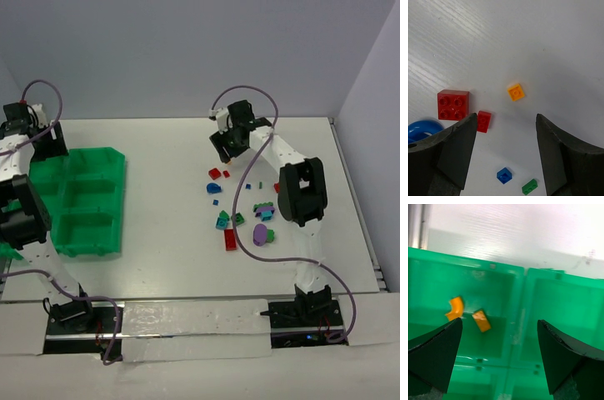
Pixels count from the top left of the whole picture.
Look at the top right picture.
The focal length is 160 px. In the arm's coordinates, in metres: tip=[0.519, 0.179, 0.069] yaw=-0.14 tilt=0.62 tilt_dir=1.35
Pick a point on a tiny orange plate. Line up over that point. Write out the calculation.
Tiny orange plate: at (516, 91)
Going straight down, the gripper lands at: (505, 100)
Offset right in the picture ~ 0.013 m
Offset up in the picture ~ 0.013 m
Picture right, in the arm's axes = (cos(yaw), sin(yaw)) = (cos(-0.14), sin(-0.14)) = (0.990, -0.140)
Picture up, in the arm's axes = (-sin(yaw), cos(yaw)) = (0.140, 0.990)
Move = offset right * picture right + offset up * picture up = 0.013 * (0.990, -0.140) + 0.013 * (0.140, 0.990) = (0.015, 0.011) m
New position = tip + move = (0.519, 0.179) + (0.015, 0.011) = (0.534, 0.190) m
Distance to move = sqrt(0.015**2 + 0.011**2) = 0.019 m
Lined up before the move (within 0.02 m)? 0.019 < 0.02, so yes
